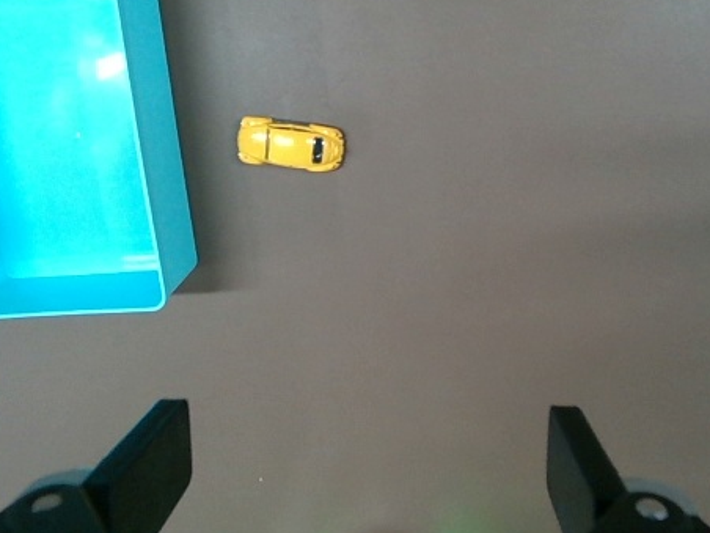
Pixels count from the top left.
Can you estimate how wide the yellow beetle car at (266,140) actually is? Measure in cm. About 4.6 cm.
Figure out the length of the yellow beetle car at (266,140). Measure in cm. It's 10.7 cm long.
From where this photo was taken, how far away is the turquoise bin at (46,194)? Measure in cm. That's 64.0 cm.
